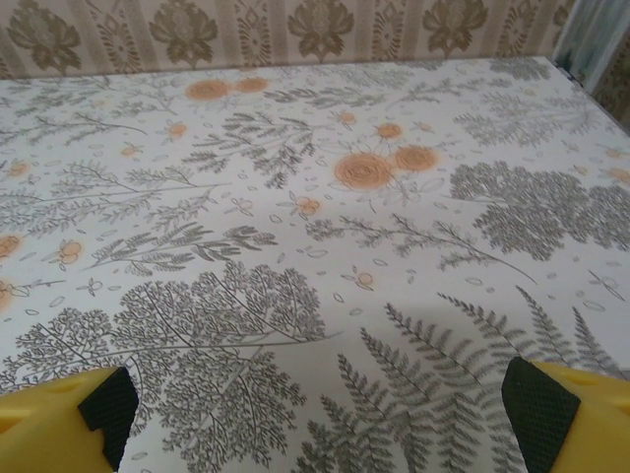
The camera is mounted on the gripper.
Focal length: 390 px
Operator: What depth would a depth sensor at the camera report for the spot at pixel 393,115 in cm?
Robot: 32.2 centimeters
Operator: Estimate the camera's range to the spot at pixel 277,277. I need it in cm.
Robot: 21.3 centimeters
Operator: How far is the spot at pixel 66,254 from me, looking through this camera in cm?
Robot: 22.5 centimeters
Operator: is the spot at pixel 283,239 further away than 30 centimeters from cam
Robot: no
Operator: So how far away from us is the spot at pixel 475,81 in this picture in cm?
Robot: 36.2 centimeters
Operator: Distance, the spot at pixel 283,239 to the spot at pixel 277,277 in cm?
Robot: 2.7 centimeters
